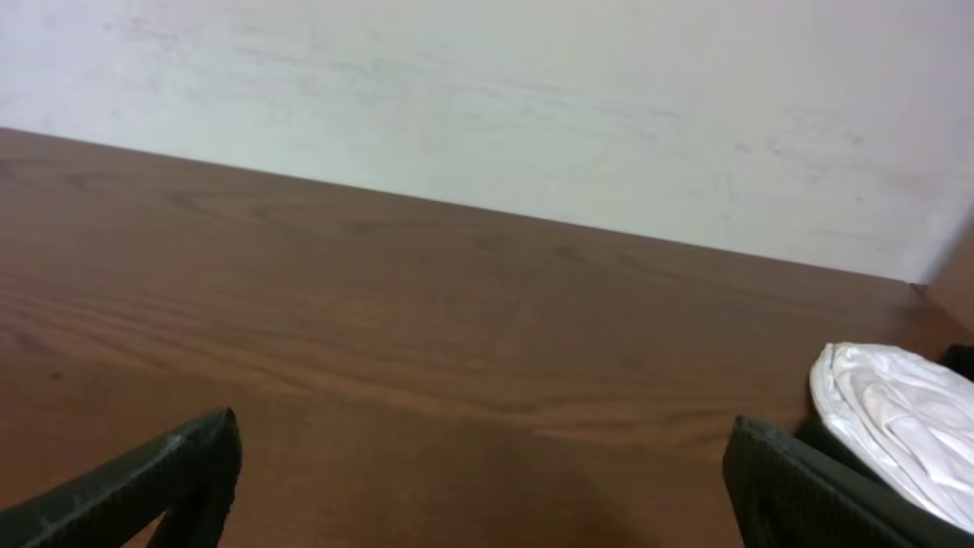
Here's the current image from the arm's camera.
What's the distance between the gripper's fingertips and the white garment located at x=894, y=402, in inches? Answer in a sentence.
The separation between the fingertips and the white garment located at x=894, y=402 measures 15.9 in.
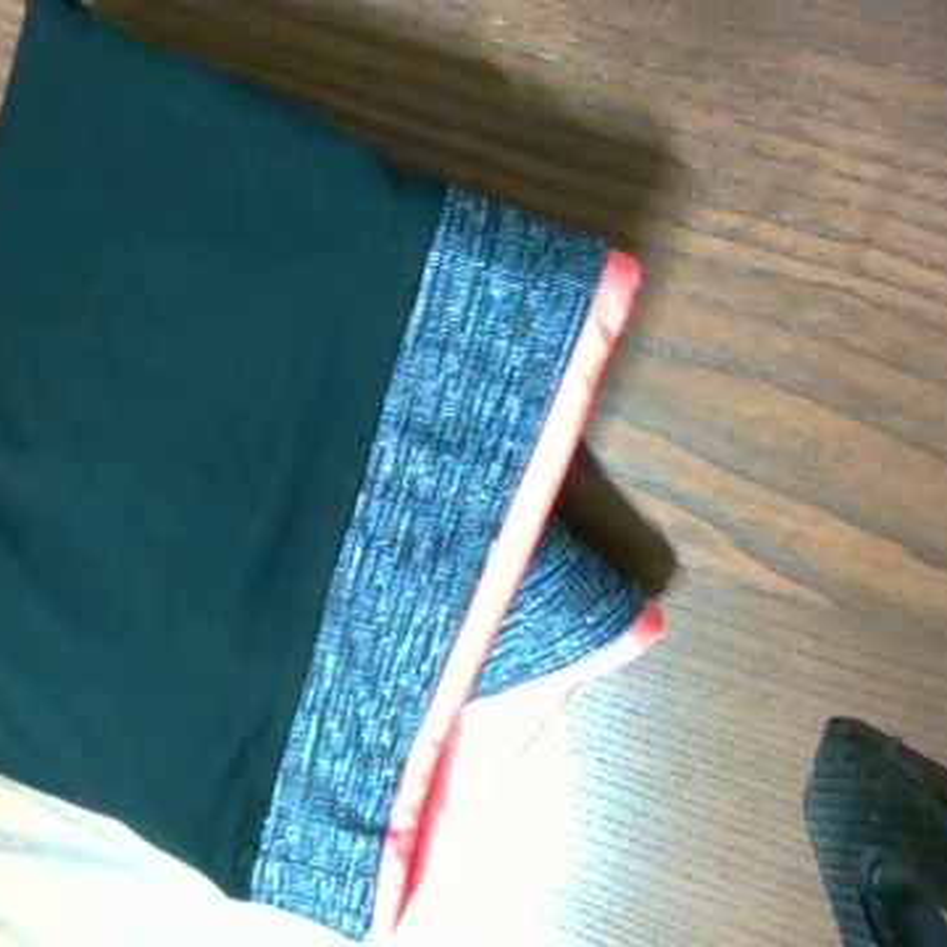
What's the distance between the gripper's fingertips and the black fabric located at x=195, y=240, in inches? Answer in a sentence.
The separation between the fingertips and the black fabric located at x=195, y=240 measures 5.8 in.
